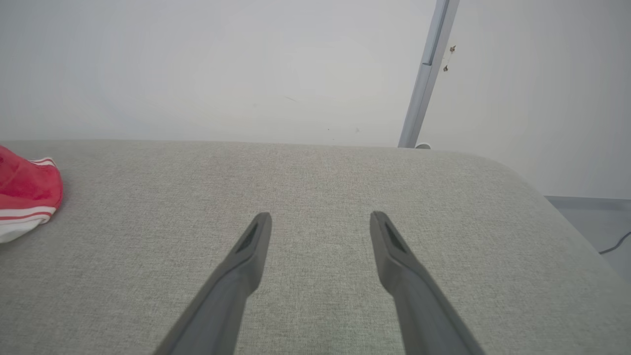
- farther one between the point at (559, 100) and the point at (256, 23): The point at (559, 100).
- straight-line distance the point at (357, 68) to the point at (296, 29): 138 millimetres.
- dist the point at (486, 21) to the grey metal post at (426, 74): 139 millimetres.
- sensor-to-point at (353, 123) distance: 558 millimetres.
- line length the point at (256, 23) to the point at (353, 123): 279 millimetres.
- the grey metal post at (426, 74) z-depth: 501 millimetres.
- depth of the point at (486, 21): 448 millimetres.
